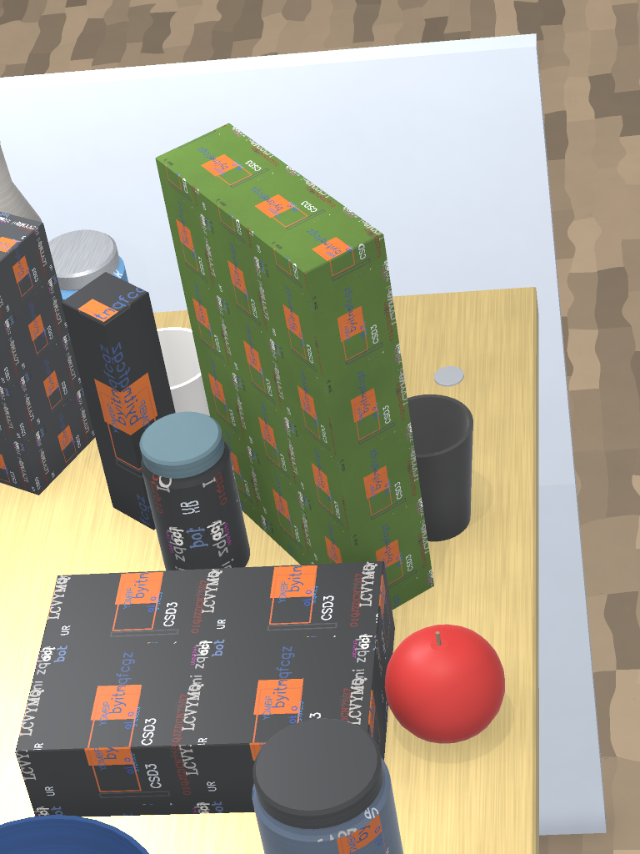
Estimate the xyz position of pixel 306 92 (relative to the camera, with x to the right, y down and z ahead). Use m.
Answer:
(-0.011, -0.273, 1.942)

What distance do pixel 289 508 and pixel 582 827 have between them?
39.07 inches

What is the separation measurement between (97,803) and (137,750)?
2.32 inches

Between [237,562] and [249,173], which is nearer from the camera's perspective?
[249,173]

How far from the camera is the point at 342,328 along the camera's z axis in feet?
4.766

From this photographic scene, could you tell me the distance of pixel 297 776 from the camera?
4.326 ft

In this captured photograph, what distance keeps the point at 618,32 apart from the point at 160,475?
2322 mm

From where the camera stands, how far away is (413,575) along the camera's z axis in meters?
1.601

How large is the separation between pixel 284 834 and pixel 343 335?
1.040 feet

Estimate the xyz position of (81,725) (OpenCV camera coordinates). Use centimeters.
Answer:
(-14.8, 18.5, 147.4)

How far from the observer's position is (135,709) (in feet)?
4.850

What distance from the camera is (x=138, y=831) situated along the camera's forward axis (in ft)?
4.868

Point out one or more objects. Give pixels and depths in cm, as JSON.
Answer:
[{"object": "coin", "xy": [448, 376], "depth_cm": 179.0}, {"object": "jar", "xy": [324, 792], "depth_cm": 130.7}]

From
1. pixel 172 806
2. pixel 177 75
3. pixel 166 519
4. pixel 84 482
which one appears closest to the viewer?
pixel 172 806

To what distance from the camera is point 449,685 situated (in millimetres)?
1461

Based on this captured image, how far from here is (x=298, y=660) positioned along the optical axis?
4.895 ft

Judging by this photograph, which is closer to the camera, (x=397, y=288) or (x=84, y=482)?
(x=84, y=482)

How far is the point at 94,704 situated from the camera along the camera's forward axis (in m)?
1.486
